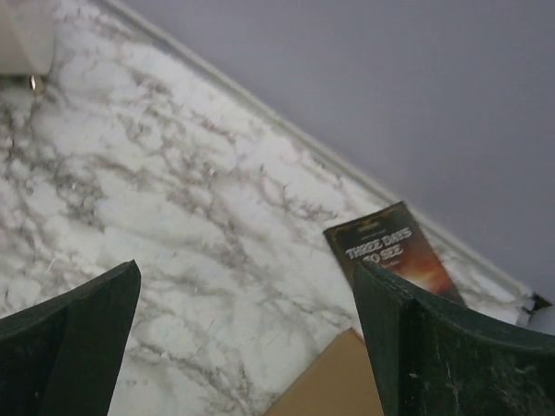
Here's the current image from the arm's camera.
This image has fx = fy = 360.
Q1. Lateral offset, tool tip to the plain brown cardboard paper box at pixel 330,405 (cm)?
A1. 8.4cm right.

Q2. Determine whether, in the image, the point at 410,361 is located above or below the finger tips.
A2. Below.

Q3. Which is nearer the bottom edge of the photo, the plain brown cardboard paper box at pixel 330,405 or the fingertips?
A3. The plain brown cardboard paper box at pixel 330,405.

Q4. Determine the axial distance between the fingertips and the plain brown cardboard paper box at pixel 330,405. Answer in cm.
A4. 1.6cm.

